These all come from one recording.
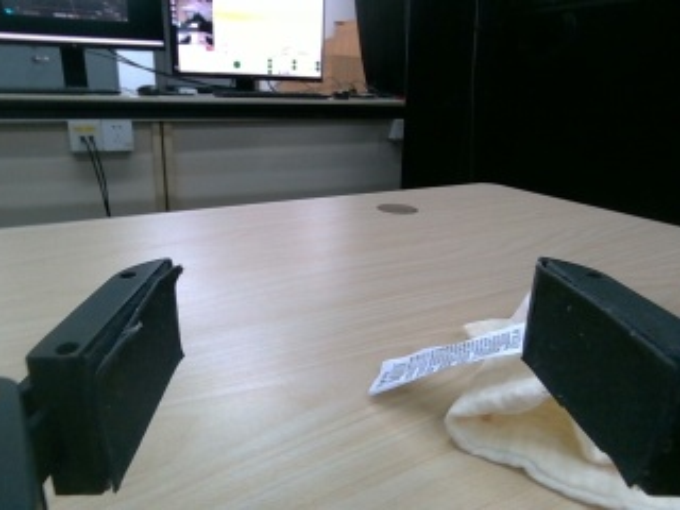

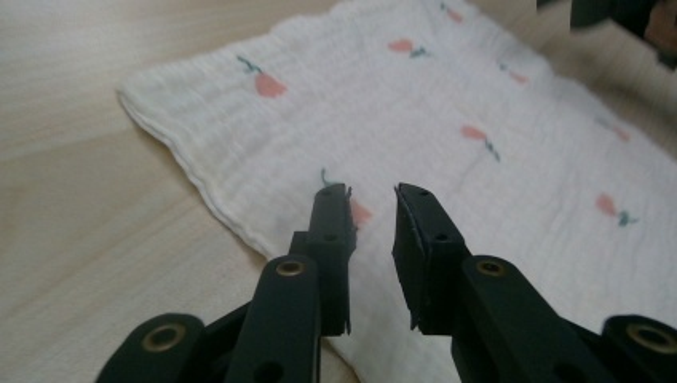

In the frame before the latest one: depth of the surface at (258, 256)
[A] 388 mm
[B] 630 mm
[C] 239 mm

A

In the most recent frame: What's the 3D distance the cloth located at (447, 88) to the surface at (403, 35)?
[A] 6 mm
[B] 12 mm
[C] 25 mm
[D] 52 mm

D

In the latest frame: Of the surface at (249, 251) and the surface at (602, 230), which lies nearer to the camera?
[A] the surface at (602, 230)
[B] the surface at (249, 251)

B

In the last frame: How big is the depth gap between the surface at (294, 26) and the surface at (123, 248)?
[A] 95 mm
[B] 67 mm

A

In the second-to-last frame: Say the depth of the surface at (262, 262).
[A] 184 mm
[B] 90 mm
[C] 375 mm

C

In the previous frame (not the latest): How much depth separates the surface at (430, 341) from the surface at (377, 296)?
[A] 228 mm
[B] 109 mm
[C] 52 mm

C

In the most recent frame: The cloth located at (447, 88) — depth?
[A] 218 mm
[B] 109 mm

A

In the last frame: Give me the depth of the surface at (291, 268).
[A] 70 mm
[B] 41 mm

A

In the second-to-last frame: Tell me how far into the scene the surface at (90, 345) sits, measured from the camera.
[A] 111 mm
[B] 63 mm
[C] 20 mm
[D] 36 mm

B

